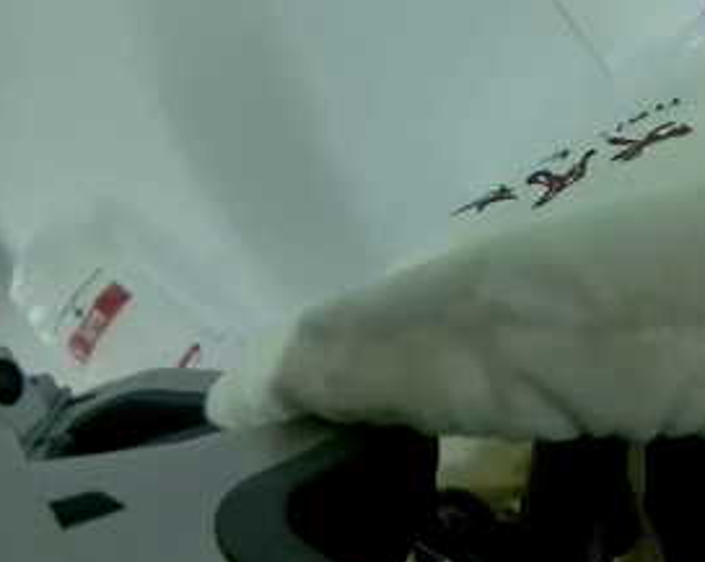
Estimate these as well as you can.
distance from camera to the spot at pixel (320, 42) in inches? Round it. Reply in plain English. The depth of the spot at pixel (320, 42) is 13 inches.
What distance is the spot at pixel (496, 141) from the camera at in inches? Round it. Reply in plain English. In this image, the depth of the spot at pixel (496, 141) is roughly 12 inches.
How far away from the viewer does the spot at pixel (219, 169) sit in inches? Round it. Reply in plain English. In this image, the depth of the spot at pixel (219, 169) is roughly 22 inches.
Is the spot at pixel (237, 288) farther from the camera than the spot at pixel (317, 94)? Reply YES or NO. YES
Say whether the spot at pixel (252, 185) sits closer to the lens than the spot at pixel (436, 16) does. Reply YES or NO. NO
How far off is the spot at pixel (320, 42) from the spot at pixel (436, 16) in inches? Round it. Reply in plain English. distance from the spot at pixel (436, 16) to the spot at pixel (320, 42) is roughly 5 inches
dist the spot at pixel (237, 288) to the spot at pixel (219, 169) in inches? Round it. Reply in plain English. In the real scene, the spot at pixel (237, 288) and the spot at pixel (219, 169) are separated by 12 inches, point to point.
